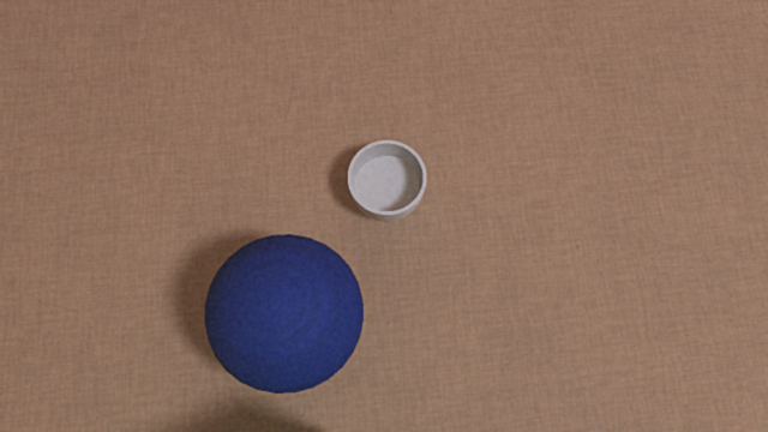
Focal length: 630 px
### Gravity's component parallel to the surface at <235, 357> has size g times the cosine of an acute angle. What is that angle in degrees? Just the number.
40

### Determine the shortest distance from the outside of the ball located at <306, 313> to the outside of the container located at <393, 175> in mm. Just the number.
29

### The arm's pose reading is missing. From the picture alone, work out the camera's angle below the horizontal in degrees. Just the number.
74

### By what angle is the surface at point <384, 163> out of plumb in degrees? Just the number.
90

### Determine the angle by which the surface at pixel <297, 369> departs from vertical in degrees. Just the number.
39

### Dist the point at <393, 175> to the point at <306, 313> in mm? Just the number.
103

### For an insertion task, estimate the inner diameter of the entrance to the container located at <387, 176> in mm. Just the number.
34

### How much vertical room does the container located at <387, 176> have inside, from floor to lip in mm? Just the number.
14

